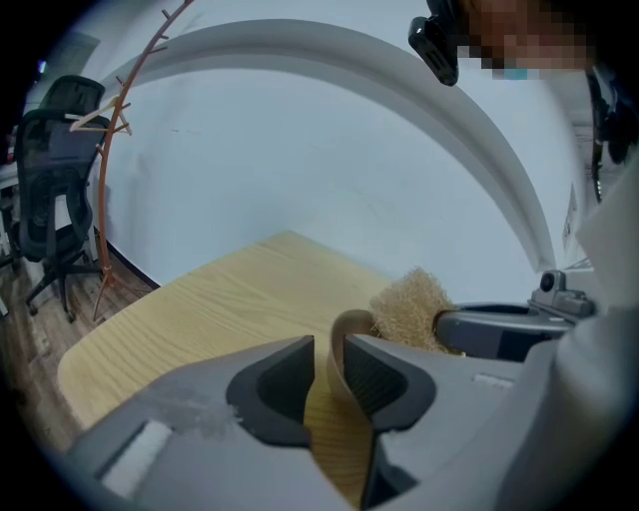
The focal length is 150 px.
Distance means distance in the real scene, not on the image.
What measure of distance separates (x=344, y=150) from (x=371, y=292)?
0.47m

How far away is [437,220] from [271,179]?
26.15 inches

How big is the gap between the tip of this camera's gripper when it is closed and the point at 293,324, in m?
0.08

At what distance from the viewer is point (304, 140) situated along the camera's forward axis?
439mm

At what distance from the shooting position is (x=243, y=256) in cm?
25.6

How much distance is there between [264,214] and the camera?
530mm

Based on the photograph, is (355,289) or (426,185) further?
(426,185)

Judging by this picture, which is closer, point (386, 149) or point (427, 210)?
point (386, 149)

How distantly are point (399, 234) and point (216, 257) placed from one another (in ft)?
2.57

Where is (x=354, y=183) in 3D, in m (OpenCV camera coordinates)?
(0.115, -0.257, 0.487)

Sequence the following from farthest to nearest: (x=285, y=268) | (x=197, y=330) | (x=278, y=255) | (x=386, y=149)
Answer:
(x=386, y=149)
(x=278, y=255)
(x=285, y=268)
(x=197, y=330)

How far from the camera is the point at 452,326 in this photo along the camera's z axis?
0.08 m

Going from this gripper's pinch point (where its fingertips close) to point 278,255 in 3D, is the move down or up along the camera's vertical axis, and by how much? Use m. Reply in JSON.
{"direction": "up", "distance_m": 0.058}

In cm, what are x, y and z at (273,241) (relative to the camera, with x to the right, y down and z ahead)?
(-12.8, -4.2, 38.4)

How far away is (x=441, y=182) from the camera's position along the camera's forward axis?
0.46 m

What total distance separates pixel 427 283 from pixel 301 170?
51.5 centimetres

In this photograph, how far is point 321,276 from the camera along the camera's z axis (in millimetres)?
321

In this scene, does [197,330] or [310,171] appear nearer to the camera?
[197,330]

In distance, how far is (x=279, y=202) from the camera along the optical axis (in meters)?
0.52

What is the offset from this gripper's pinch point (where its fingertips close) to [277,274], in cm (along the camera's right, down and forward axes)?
(-8.6, -2.2, 14.5)

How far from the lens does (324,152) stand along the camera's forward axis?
0.45 m

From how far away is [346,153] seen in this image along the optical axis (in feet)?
1.48

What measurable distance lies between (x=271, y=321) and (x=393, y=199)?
1.795 ft

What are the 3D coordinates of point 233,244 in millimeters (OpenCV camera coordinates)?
(-368, -54, 572)

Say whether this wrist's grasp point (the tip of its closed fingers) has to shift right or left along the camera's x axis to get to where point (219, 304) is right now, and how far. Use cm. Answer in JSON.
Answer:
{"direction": "left", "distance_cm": 12.5}

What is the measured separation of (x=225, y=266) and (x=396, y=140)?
0.64m

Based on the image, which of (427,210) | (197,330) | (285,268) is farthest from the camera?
(427,210)
